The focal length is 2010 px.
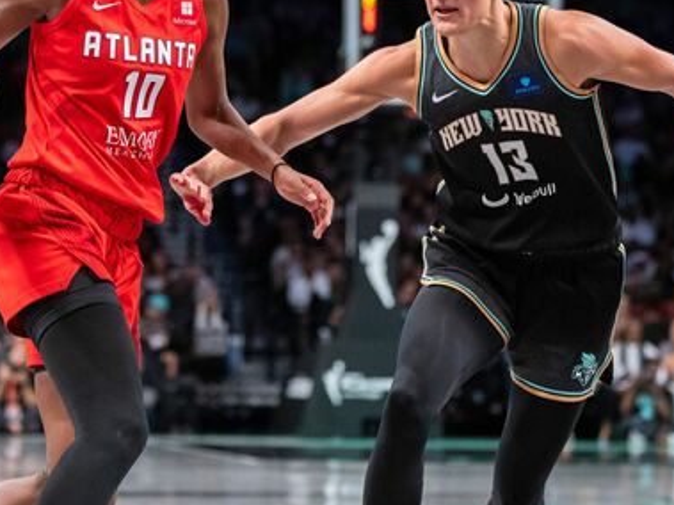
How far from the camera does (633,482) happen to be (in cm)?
1318

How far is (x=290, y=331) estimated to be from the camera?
840 inches

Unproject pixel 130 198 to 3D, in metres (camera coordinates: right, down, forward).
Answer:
(-0.55, -0.15, 5.36)

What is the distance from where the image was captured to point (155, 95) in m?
5.43

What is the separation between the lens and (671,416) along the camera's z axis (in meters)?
19.4

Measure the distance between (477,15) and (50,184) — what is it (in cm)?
138

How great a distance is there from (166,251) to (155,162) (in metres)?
17.4

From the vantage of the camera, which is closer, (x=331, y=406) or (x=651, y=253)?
(x=331, y=406)

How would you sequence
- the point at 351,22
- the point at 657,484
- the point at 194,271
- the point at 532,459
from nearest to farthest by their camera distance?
1. the point at 532,459
2. the point at 657,484
3. the point at 351,22
4. the point at 194,271

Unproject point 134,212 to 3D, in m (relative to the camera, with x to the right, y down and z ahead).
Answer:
(-0.55, -0.11, 5.41)

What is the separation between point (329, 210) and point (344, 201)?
17727 millimetres

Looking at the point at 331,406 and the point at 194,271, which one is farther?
the point at 194,271

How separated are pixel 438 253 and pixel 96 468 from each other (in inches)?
67.2

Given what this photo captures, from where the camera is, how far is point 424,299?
598 centimetres

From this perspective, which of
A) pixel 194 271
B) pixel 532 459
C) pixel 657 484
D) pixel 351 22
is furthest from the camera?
pixel 194 271

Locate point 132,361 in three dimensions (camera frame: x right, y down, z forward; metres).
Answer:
(-0.51, 0.28, 5.03)

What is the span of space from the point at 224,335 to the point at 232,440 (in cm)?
187

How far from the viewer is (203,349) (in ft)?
65.2

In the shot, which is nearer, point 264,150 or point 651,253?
point 264,150

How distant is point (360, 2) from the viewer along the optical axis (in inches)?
631

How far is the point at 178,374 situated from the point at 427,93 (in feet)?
45.5

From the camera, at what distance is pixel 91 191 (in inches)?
208

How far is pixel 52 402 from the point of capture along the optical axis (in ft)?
17.4
